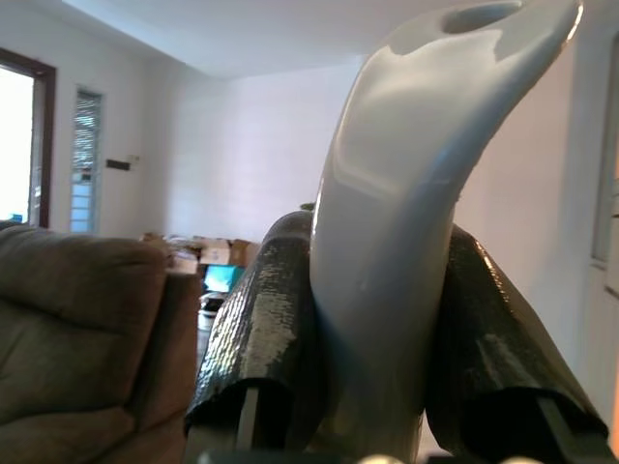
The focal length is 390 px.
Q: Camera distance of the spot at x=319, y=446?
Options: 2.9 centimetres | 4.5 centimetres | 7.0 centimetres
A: 7.0 centimetres
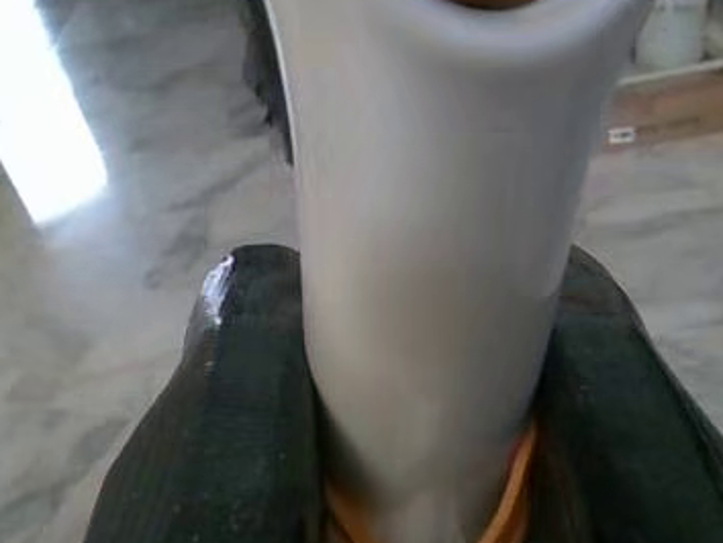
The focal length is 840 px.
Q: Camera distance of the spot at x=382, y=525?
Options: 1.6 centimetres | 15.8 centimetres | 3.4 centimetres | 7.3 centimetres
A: 7.3 centimetres
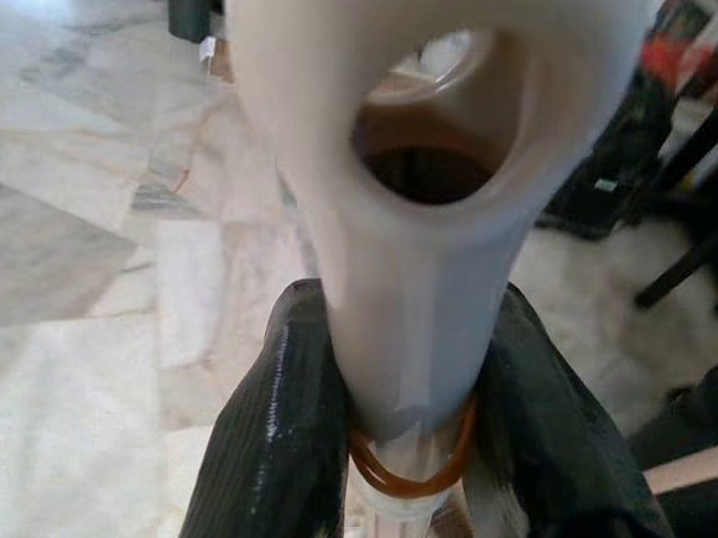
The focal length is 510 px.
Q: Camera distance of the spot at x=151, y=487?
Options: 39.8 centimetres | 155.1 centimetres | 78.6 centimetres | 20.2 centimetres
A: 78.6 centimetres
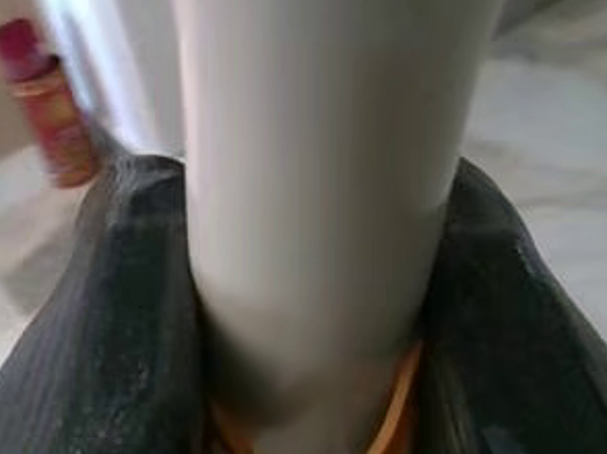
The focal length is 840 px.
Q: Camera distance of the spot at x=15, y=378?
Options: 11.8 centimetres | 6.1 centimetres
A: 6.1 centimetres
